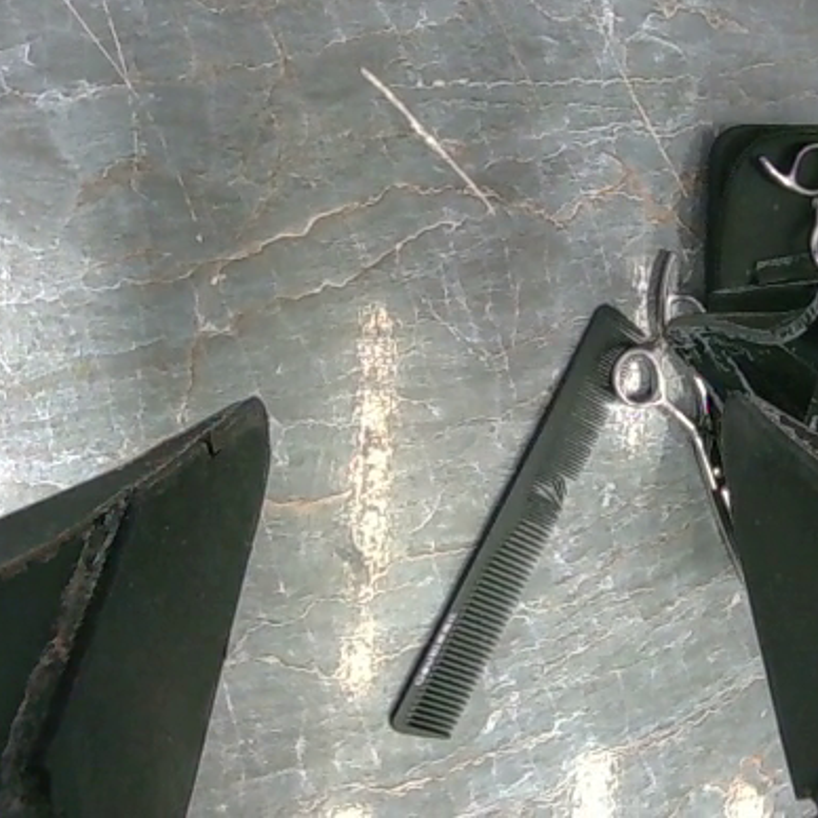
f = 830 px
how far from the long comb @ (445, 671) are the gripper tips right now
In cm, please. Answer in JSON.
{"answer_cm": 21.0}
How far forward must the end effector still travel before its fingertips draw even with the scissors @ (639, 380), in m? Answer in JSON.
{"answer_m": 0.118}
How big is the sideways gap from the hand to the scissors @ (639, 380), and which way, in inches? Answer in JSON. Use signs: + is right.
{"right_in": 2.3}
